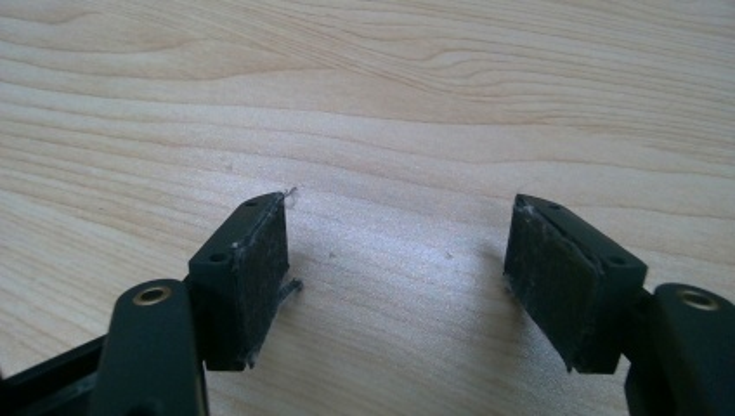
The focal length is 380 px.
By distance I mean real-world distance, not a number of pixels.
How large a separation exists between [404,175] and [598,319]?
6.9 cm

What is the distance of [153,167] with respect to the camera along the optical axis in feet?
0.394

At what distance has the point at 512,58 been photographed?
146 mm

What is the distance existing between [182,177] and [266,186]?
2.7 cm

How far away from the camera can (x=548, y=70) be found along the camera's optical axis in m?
0.143

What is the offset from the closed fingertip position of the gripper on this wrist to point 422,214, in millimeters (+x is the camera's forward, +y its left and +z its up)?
(0, -8, 5)

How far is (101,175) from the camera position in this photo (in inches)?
4.67

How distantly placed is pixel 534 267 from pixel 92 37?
183 mm

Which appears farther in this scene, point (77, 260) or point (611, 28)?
point (611, 28)

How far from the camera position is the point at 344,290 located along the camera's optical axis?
101 mm

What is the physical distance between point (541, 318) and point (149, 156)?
12.2 cm

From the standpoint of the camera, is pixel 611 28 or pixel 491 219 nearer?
pixel 491 219

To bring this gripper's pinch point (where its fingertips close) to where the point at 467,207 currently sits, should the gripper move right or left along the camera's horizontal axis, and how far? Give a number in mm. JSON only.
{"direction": "right", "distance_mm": 21}

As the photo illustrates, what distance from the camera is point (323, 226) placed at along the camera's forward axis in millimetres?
110

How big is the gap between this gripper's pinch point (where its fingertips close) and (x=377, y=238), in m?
0.007

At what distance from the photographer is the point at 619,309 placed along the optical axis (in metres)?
0.062

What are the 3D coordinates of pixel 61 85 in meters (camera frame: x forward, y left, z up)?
(0.138, 0.113, 0.045)

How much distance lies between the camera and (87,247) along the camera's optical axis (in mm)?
107

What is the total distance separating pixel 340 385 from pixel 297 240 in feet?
0.133

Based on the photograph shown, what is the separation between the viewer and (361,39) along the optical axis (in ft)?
0.496

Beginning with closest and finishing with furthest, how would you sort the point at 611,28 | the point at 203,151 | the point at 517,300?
1. the point at 517,300
2. the point at 203,151
3. the point at 611,28

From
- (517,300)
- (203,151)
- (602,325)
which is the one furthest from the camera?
(203,151)

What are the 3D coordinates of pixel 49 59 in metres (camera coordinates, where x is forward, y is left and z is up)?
(0.145, 0.123, 0.057)

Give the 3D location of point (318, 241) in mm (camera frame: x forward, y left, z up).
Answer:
(108, 14, -10)

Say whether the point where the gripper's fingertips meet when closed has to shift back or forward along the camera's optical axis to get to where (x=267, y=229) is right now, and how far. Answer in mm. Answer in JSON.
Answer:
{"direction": "back", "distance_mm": 35}
